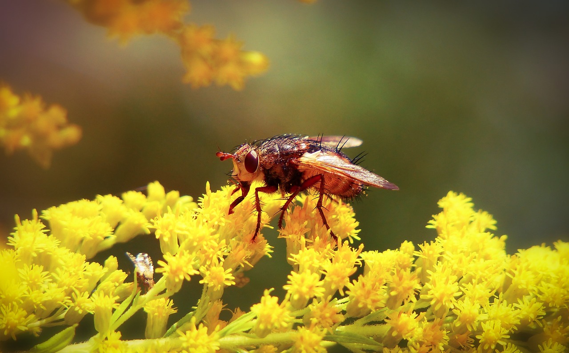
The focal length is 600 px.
measured distance the tachinid fly seen at (300,169) to the point at (517,54): 18 millimeters
measured distance the point at (303,157) to the point at (270,152): 3 millimeters
the tachinid fly seen at (300,169) z distance from camera: 45 millimeters
the point at (270,152) camera distance: 43 millimeters
